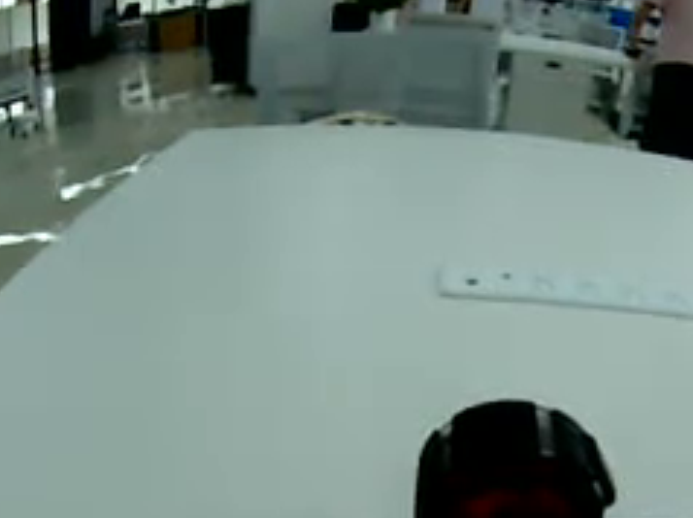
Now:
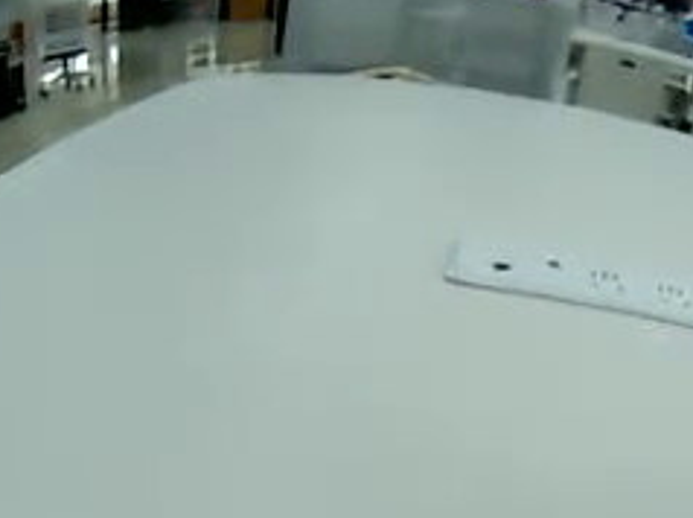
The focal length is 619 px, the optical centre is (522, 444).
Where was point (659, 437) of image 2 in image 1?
[583, 373]
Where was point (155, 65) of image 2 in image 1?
[90, 104]
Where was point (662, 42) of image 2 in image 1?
[586, 35]
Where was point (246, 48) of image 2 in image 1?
[177, 78]
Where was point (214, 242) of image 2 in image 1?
[272, 279]
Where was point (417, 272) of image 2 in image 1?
[418, 287]
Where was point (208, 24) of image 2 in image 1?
[139, 57]
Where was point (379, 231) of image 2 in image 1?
[385, 261]
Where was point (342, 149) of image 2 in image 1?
[336, 197]
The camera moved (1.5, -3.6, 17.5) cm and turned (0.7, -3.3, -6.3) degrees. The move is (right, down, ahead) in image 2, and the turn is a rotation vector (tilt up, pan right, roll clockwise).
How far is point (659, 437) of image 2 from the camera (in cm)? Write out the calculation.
Same point in image 1: (583, 373)
Lens distortion: small
With the camera's turn undone = (583, 373) rotated by (-0.7, 3.3, 6.3) degrees = (626, 389)
Shift in y = 389 - 437 = -48 px
Pixels from centre = 389 - 444 = -55 px
Depth = (focal length * move down - pixels from centre * move ahead) / shift = (619 * (-3.6) - (-55) * 17.5) / (-48) = (-2228.4 - (-962.5)) / (-48) = -1265.9 / (-48) = 26.4 cm
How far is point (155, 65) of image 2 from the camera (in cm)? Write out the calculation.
Same point in image 1: (90, 104)
Lens distortion: too large to triangulate
Depth by eye ~ 357.8 cm
